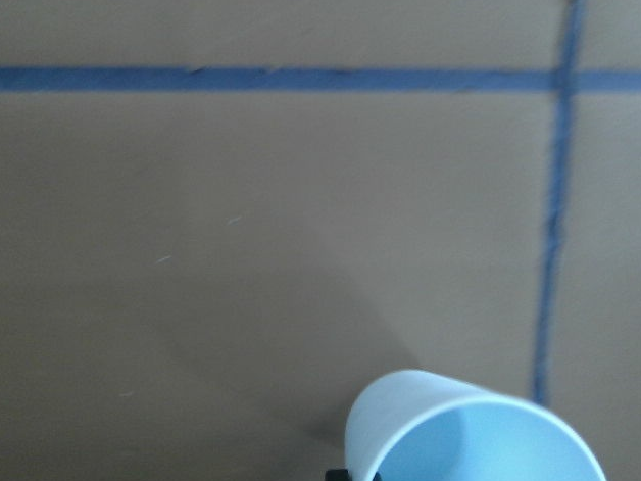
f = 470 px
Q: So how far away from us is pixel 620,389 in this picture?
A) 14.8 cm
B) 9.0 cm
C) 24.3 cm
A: C
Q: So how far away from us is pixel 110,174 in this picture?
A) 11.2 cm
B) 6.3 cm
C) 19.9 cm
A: C
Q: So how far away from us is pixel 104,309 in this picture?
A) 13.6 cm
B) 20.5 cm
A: B
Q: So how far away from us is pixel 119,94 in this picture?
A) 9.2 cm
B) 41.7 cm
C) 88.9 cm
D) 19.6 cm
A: D
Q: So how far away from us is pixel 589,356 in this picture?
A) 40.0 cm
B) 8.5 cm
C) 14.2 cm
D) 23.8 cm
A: D
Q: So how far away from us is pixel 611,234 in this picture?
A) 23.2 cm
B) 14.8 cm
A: A
